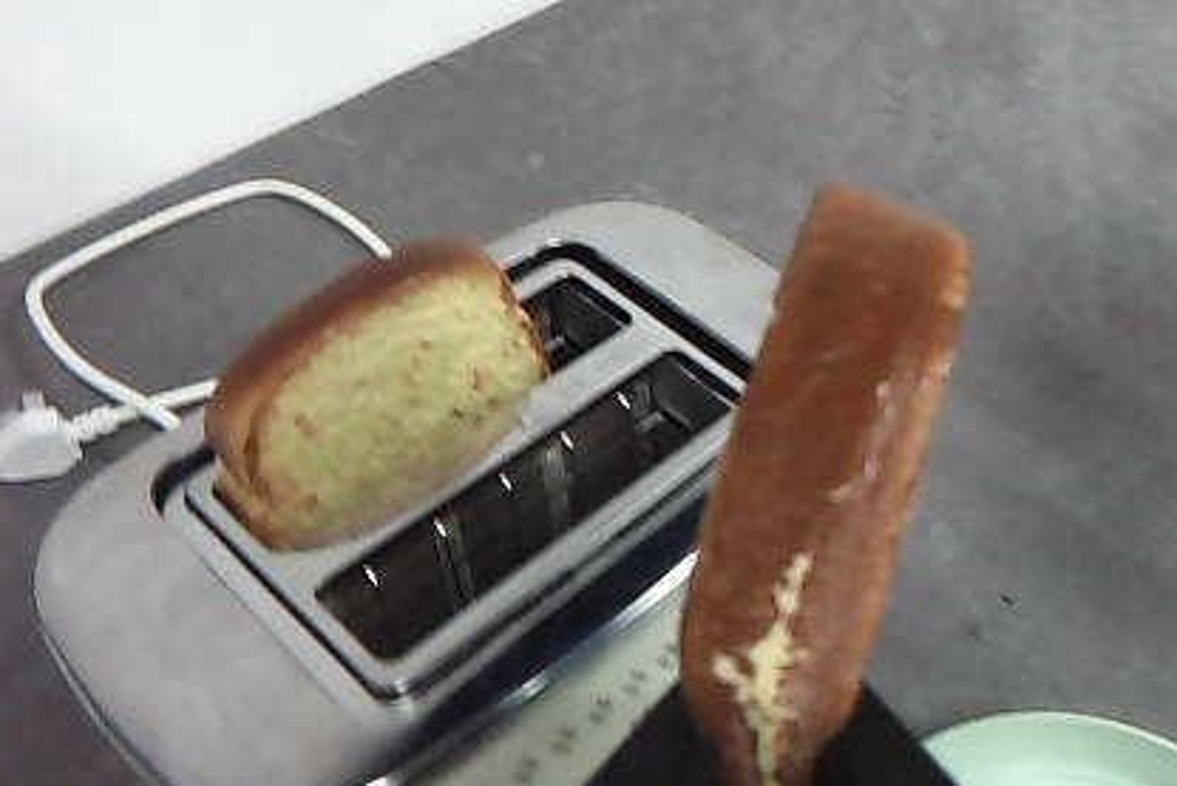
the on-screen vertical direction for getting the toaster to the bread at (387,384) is up
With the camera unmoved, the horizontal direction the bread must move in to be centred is right.
